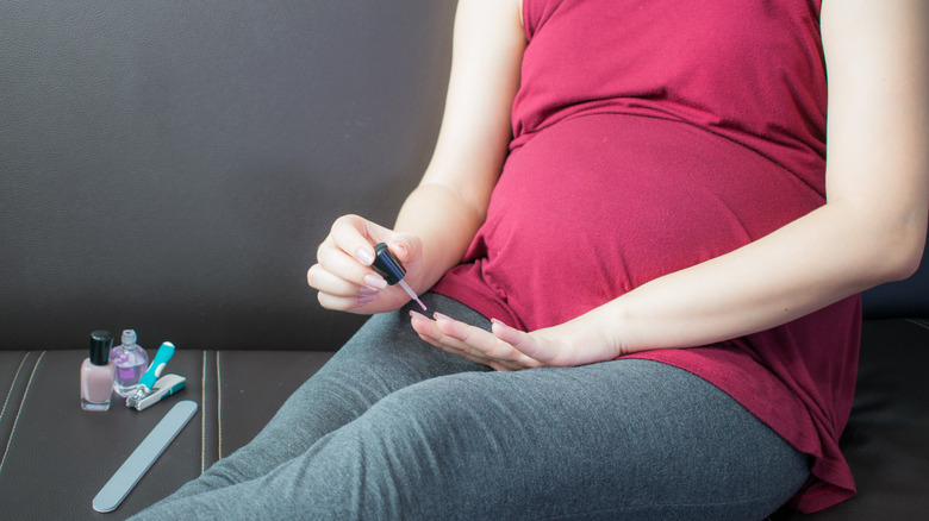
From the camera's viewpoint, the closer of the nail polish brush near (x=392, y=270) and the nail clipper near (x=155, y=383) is the nail polish brush.
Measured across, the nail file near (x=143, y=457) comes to 1.8 cm.
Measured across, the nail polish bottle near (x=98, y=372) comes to 3.0 cm.
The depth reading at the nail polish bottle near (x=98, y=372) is 88.8 cm.
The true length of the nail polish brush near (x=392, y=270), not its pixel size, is 5.9 cm.
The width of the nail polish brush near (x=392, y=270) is 1.6 cm.
